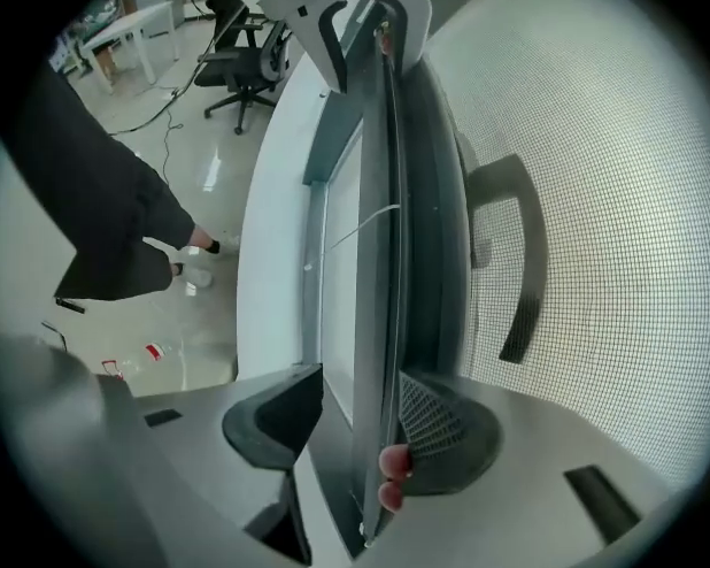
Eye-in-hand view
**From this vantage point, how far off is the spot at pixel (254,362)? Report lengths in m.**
Around 0.690 meters.

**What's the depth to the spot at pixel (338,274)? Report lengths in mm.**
Around 625 millimeters.

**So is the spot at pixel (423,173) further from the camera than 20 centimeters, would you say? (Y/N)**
N.

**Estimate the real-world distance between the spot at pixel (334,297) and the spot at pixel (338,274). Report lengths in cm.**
Around 9.1 centimeters.

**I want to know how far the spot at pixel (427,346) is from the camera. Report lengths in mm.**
Around 92 millimeters.

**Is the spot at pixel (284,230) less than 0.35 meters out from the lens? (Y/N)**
N.

